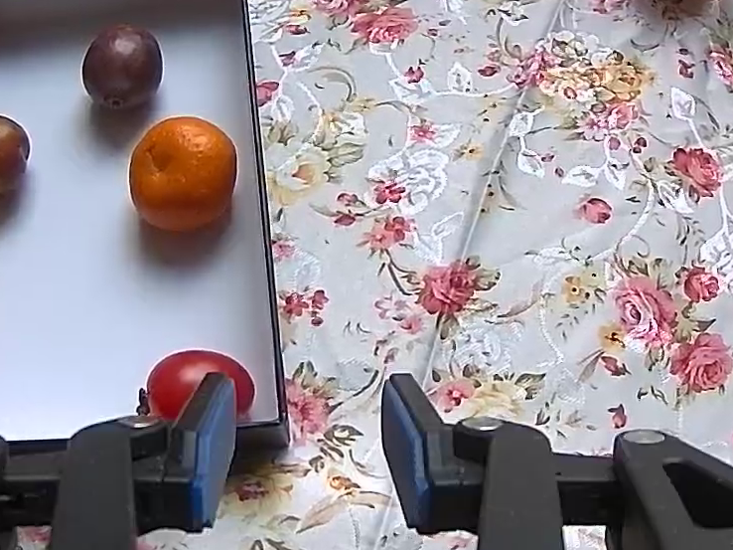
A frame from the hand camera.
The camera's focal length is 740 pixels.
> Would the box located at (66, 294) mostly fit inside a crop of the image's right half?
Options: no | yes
no
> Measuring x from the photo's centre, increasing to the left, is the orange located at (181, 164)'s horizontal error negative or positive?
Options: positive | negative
positive
